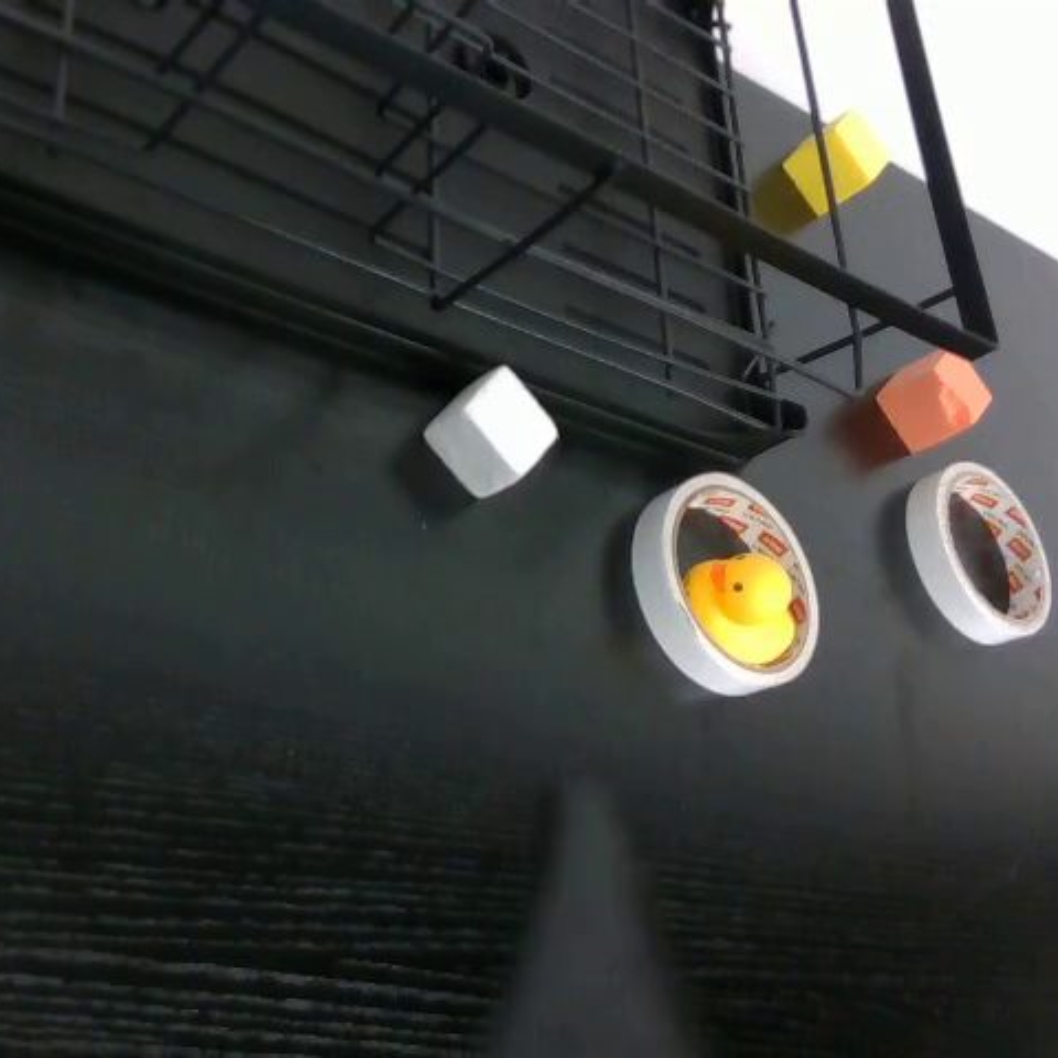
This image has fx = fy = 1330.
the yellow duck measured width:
3.9 cm
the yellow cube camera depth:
74.2 cm
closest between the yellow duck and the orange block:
the yellow duck
